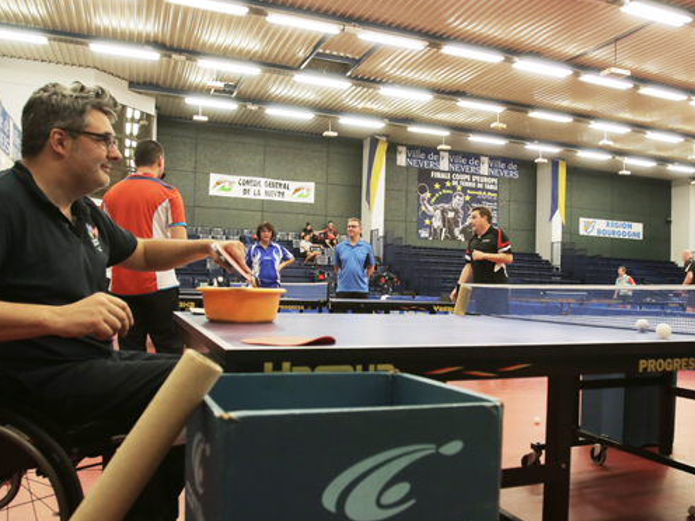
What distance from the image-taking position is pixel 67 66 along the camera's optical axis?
12.5 metres

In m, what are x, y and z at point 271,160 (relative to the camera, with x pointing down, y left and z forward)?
(-2.63, 1.97, 16.76)

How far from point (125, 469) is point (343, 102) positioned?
44.2 ft

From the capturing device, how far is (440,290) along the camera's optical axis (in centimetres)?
1495

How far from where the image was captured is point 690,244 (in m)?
19.8

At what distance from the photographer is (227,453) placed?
80cm

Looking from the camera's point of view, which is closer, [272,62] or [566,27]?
[566,27]

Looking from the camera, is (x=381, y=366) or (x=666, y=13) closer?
(x=381, y=366)

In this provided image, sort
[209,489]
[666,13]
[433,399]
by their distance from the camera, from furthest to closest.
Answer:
[666,13]
[433,399]
[209,489]

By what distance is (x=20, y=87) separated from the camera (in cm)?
1227

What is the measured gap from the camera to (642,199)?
2023 cm

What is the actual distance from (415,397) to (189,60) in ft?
38.2

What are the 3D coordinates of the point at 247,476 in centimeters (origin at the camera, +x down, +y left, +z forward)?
(28, 13, 80)

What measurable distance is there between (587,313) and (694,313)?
66cm

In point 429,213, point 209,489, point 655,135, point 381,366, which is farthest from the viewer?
point 429,213

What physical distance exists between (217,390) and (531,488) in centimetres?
241

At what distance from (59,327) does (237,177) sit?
50.3 ft

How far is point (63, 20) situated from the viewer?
1024 cm

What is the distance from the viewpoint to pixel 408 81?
12564 millimetres

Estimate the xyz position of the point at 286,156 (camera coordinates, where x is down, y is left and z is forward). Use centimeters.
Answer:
(-277, 158, 1688)

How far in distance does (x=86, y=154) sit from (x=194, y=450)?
112 centimetres

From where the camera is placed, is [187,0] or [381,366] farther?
[187,0]

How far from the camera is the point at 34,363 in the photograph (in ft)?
5.10
